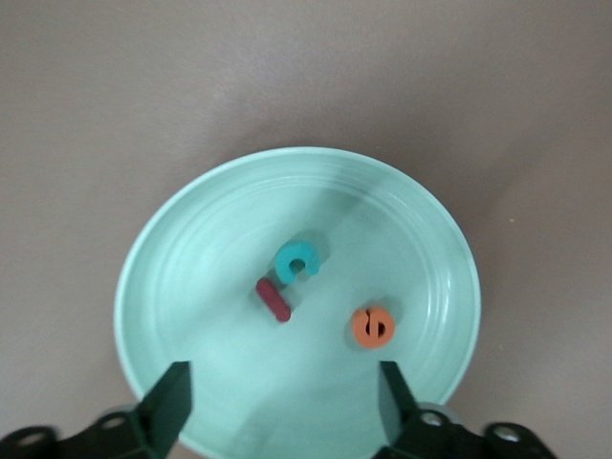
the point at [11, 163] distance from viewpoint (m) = 0.19
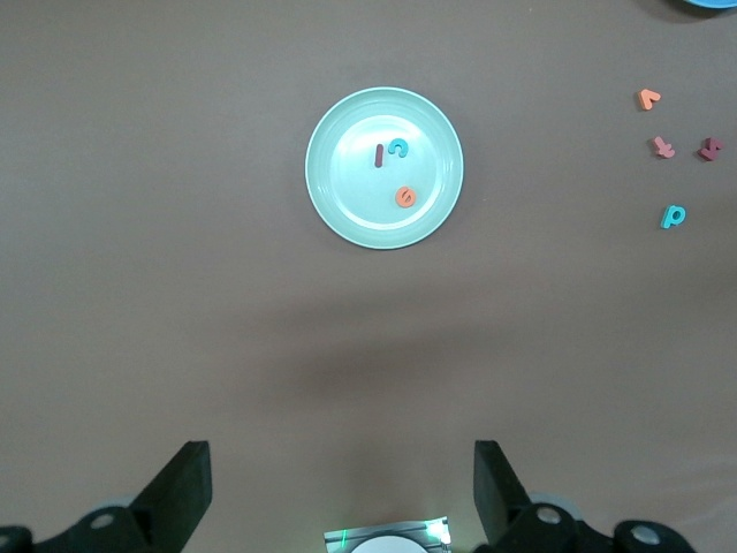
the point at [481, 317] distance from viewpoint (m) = 0.62
